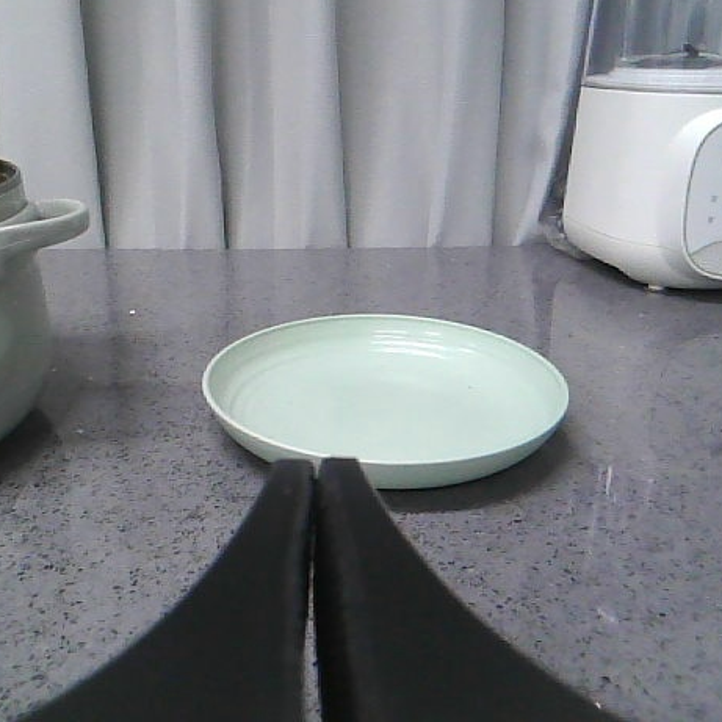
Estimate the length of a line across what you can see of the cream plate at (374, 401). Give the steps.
Physical size ~ 18.7 cm
Endpoints: (209, 401), (567, 401)
Size in pixels = 567 - 209 = 358 px
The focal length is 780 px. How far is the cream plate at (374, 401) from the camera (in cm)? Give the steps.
Depth = focal length * physical size / size in pixels = 780 * 18.7 / 358 = 40.7 cm
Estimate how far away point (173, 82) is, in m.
0.770
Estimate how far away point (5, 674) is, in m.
0.268
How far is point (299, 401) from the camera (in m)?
0.451
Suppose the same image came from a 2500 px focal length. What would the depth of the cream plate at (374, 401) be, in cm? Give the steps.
Depth = focal length * physical size / size in pixels = 2500 * 18.7 / 358 = 130.6 cm
